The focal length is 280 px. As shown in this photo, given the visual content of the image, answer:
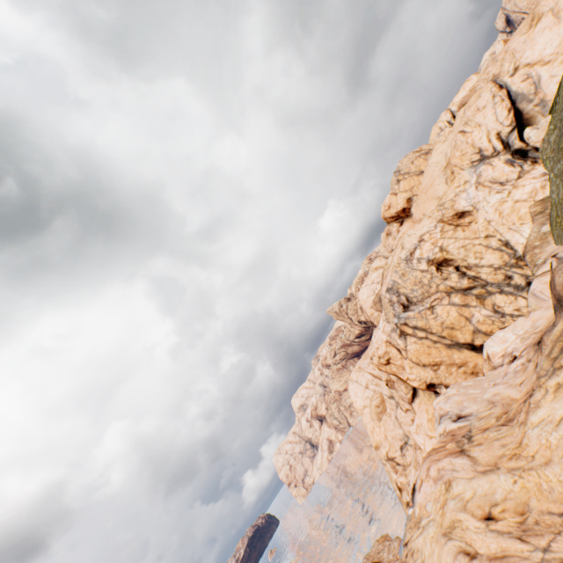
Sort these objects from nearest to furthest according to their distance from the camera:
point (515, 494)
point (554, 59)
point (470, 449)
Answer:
point (515, 494) < point (470, 449) < point (554, 59)

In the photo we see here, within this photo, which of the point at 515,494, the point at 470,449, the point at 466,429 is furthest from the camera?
the point at 466,429

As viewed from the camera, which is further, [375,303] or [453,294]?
[375,303]

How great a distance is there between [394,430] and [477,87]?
2166 inches

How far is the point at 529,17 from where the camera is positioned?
2753cm

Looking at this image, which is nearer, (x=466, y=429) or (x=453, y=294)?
(x=466, y=429)

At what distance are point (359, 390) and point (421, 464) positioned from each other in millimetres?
47633

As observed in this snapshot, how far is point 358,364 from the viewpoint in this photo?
195ft

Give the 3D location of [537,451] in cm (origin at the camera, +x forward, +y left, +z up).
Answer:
(1129, -1028, -683)

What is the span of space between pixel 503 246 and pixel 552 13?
828 inches

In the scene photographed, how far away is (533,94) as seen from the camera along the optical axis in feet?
91.2

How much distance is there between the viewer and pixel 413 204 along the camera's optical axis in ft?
164

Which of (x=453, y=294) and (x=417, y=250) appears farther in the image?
(x=417, y=250)

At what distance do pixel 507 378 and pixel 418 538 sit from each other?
34.0 ft

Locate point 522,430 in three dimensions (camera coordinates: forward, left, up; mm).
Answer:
(12664, -10824, -6708)

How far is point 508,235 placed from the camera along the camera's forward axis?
28062mm

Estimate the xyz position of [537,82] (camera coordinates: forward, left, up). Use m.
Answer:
(27.25, -24.82, 19.29)

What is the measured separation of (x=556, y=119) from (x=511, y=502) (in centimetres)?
3129

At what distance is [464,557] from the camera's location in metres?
9.92

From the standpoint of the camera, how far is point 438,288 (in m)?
30.2

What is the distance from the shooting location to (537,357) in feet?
47.2

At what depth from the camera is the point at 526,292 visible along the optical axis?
26.2 metres

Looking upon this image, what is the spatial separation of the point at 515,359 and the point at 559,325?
251 inches
